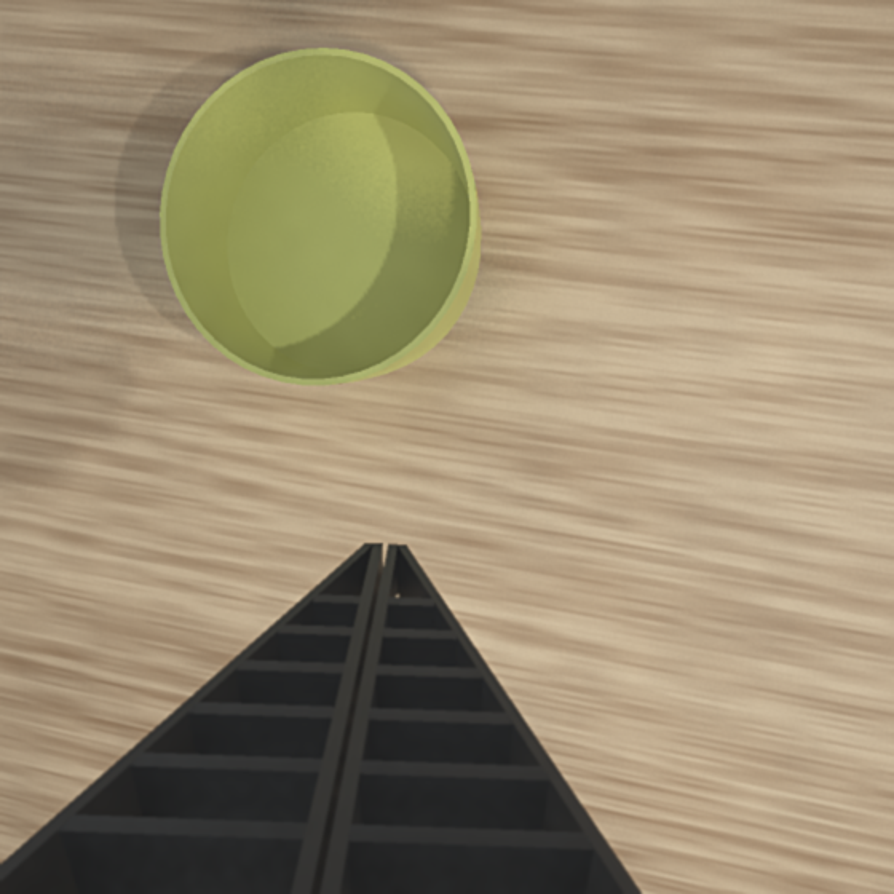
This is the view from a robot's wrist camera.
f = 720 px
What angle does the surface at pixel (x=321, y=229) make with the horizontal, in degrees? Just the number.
0

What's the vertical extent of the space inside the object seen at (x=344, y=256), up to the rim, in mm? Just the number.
37

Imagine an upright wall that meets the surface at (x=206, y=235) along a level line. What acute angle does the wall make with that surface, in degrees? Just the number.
6

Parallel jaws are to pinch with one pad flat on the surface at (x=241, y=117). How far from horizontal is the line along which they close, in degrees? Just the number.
4

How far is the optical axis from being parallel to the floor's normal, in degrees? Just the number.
10

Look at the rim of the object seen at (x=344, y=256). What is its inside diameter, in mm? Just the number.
98

